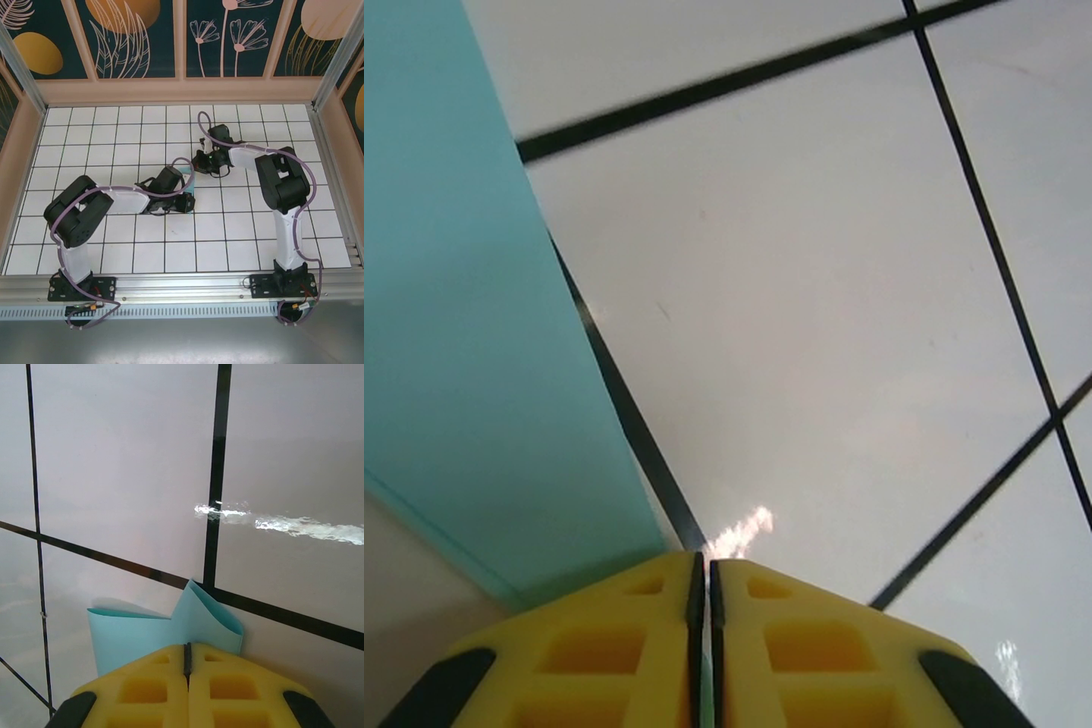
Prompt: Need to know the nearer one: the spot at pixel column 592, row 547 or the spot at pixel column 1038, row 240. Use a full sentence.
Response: Of the spot at pixel column 592, row 547 and the spot at pixel column 1038, row 240, the one in front from the camera's view is the spot at pixel column 592, row 547.

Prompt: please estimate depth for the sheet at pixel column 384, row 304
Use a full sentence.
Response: Along the camera's viewing axis, the sheet at pixel column 384, row 304 is 7.5 cm out.

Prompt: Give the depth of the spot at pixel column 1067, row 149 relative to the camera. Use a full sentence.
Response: The z-distance from the camera to the spot at pixel column 1067, row 149 is 16.3 cm.

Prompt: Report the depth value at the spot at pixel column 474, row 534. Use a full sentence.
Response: Looking through the camera, the spot at pixel column 474, row 534 is about 8.0 cm away.

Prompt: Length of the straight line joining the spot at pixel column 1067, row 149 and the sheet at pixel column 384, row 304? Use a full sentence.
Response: Taking depth into account, the spot at pixel column 1067, row 149 and the sheet at pixel column 384, row 304 are 16.8 cm apart.

